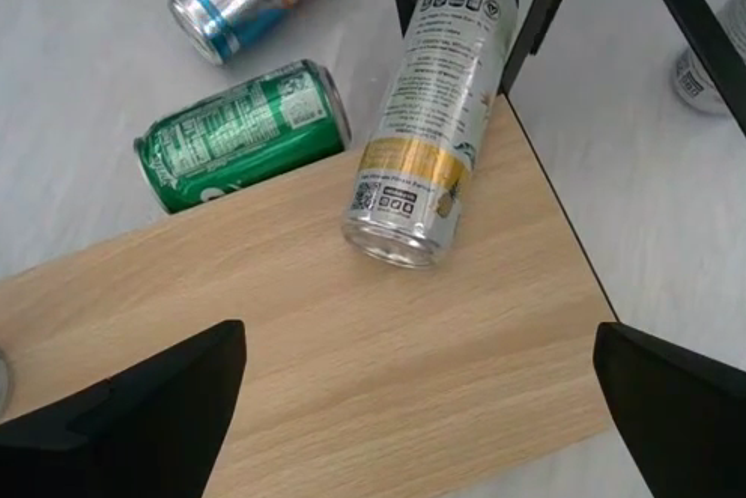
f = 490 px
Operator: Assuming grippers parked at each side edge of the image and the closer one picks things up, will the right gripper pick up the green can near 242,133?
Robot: No
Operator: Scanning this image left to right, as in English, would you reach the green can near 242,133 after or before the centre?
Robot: Before
